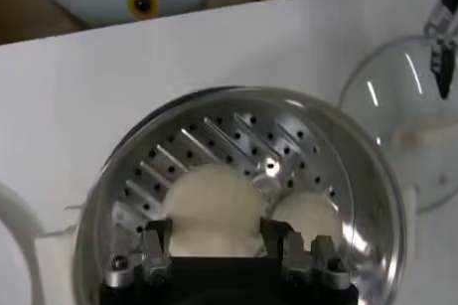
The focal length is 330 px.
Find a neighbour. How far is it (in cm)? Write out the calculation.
Position in the image: (307, 217)
Edge pixels: (288, 194), (328, 234)
Apparent size = √((328 − 288)² + (234 − 194)²) = 57 px
True size ≈ 5.4 cm
Distance = focal length × true size / apparent size = 330 × 5.4 / 57 = 31.3 cm
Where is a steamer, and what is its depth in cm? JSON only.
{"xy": [347, 178], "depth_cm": 34.8}
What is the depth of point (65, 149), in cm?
44.7
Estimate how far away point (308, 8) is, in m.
0.475
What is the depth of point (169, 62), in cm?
45.4
